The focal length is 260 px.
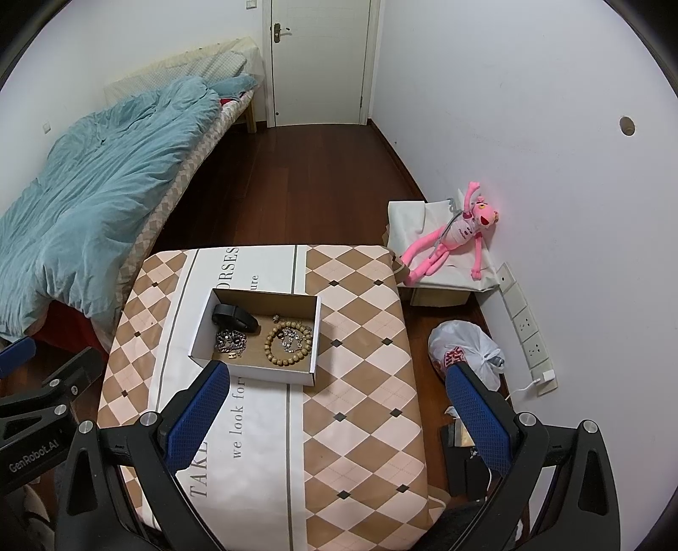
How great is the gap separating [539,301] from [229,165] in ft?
6.27

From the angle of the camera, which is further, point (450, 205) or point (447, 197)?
point (447, 197)

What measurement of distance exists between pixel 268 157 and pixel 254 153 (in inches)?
5.93

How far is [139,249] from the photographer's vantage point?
551 mm

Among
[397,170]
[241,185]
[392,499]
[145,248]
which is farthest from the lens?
[397,170]

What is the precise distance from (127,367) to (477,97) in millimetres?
1282

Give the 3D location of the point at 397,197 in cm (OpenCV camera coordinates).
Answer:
(35.0, -53.0, 142.6)

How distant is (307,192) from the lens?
1399 millimetres

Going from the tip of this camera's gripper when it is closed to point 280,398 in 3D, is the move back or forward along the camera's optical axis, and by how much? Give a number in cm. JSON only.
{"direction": "forward", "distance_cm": 23.0}

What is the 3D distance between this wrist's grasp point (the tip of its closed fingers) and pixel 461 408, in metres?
0.07

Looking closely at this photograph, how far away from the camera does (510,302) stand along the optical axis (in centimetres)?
71.5

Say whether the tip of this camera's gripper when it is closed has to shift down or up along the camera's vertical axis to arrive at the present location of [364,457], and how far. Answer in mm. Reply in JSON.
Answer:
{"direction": "down", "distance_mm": 201}

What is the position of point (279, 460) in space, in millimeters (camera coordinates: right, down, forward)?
(-80, 240, 304)

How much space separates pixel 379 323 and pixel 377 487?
26.8 cm

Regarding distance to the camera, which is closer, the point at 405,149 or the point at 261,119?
the point at 405,149

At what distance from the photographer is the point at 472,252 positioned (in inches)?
33.88

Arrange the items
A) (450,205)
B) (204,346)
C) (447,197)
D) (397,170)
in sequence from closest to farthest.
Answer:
(204,346)
(450,205)
(447,197)
(397,170)

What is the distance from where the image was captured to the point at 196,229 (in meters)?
1.20

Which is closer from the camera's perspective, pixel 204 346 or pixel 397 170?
pixel 204 346

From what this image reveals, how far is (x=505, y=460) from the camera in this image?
0.06 m

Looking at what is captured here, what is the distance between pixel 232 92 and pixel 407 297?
1688 millimetres

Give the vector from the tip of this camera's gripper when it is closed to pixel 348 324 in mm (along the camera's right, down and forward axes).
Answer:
(18, 23, 310)

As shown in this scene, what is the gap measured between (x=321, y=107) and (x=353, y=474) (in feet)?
8.24

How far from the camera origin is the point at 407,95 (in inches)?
48.93

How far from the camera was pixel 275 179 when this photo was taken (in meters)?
1.48

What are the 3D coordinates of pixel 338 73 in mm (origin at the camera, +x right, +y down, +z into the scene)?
(17, -1832, 1671)

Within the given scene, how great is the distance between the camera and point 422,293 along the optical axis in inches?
33.72
